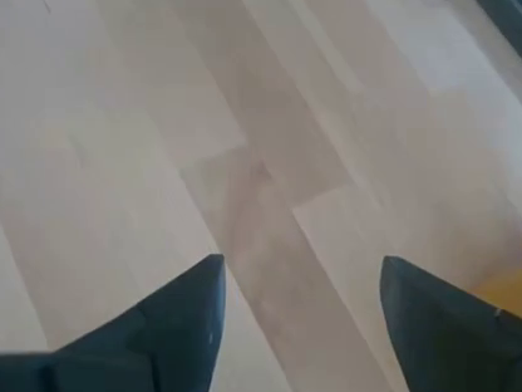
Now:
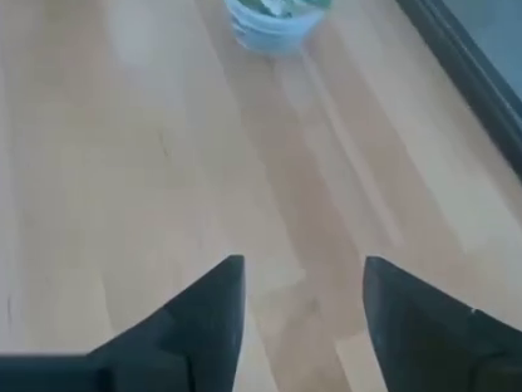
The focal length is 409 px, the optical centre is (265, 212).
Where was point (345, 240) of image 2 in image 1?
[292, 93]
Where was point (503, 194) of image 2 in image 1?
[468, 28]
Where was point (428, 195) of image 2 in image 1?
[384, 35]
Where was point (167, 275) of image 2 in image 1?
[68, 156]
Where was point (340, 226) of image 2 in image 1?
[284, 78]
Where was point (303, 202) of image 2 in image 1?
[234, 54]
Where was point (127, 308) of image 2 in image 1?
[18, 201]
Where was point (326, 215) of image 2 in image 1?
[265, 66]
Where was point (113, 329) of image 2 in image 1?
[3, 229]
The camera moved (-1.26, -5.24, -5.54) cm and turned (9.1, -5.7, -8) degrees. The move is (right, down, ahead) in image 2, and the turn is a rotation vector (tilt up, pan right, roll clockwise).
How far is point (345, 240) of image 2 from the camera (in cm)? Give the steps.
Match in image 1: (292, 93)
Lens distortion: small
Corrected for the turn = (292, 93) rotated by (-9.1, 5.7, 8) degrees = (343, 167)
Parallax in y = 167 - 240 = -73 px
Pixels from centre = 167 - 212 = -45 px
Depth = (focal length * move down - pixels from centre * move ahead) / parallax = (409 * (-5.24) - (-45) * (-5.54)) / (-73) = (-2143.16 - 249.3) / (-73) = -2392.46 / (-73) = 32.8 cm
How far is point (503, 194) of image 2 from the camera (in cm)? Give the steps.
Match in image 1: (468, 28)
Lens distortion: small
Corrected for the turn = (468, 28) rotated by (-9.1, 5.7, 8) degrees = (529, 125)
Parallax in y = 125 - 194 = -69 px
Pixels from centre = 125 - 212 = -87 px
Depth = (focal length * move down - pixels from centre * move ahead) / parallax = (409 * (-5.24) - (-87) * (-5.54)) / (-69) = (-2143.16 - 481.98) / (-69) = -2625.14 / (-69) = 38.0 cm
